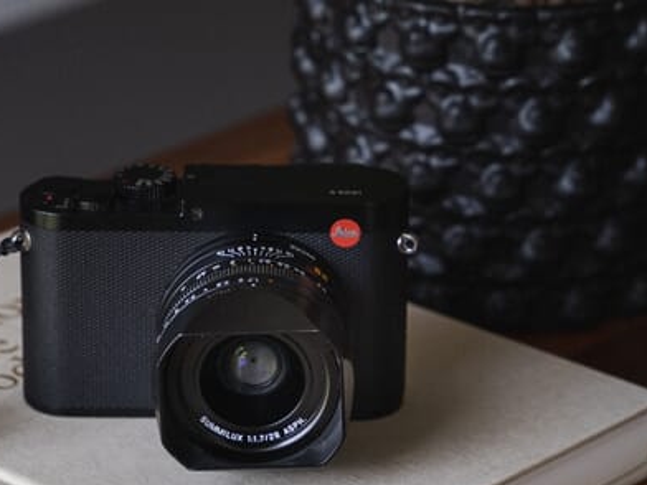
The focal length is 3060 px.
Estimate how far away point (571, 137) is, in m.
1.127
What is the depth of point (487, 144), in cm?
112.9
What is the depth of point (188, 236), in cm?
101.1
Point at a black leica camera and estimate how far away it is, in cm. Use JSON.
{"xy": [218, 304], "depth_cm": 97.3}
